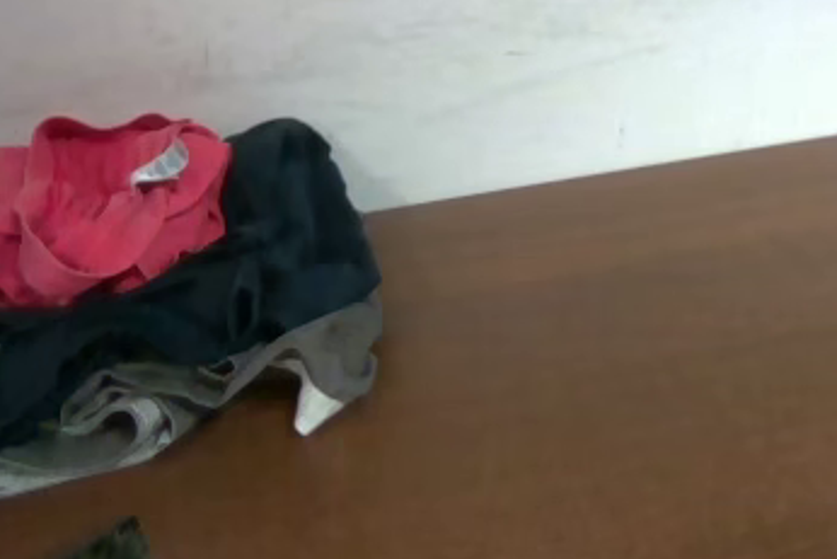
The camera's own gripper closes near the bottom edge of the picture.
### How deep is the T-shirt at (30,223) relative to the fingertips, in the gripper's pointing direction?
around 30 cm

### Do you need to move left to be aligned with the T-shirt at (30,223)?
yep

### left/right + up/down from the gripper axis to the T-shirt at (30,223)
26 cm to the left, 8 cm down

